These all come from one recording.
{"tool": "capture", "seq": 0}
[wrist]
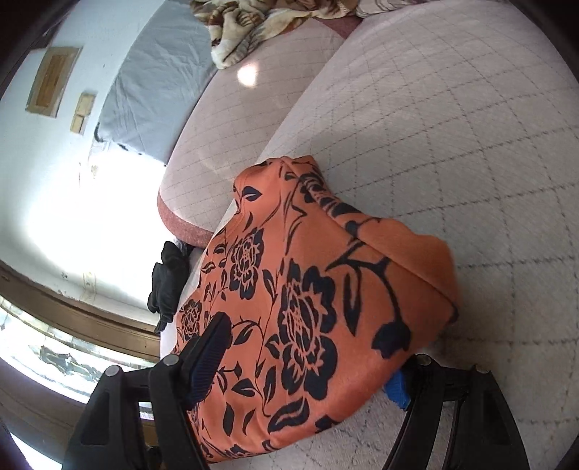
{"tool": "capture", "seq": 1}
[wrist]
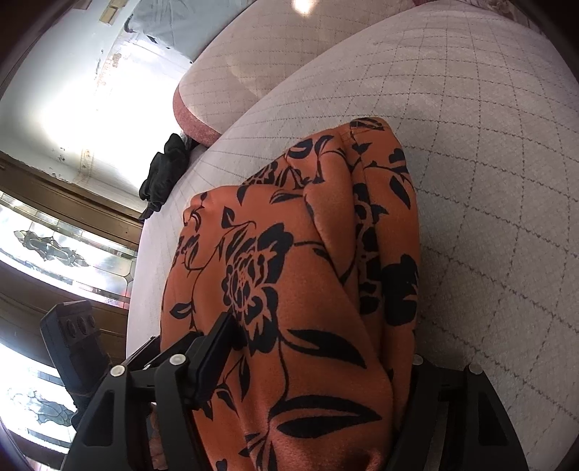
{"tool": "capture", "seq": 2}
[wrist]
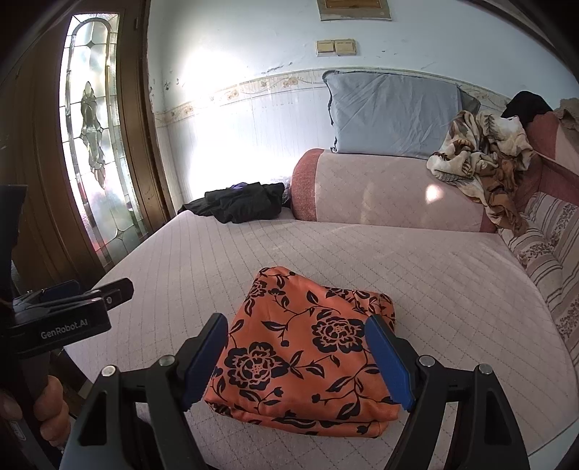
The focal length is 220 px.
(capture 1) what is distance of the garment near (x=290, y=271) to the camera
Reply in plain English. I'd say 7.7 centimeters.
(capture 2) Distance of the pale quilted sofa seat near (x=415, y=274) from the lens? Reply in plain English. It's 45.6 centimeters away.
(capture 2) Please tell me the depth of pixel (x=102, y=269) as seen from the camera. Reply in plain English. That's 72.3 centimeters.
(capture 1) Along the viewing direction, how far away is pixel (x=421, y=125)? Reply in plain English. Close to 13.1 centimeters.
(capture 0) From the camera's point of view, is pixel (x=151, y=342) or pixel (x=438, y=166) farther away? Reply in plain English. Pixel (x=151, y=342) is deeper.
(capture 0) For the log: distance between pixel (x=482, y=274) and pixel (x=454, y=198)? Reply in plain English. Straight line: 4.6 centimeters.
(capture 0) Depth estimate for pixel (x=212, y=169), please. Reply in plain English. It's 42.1 centimeters away.
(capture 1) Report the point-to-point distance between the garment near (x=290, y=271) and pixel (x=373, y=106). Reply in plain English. Straight line: 19.3 centimeters.
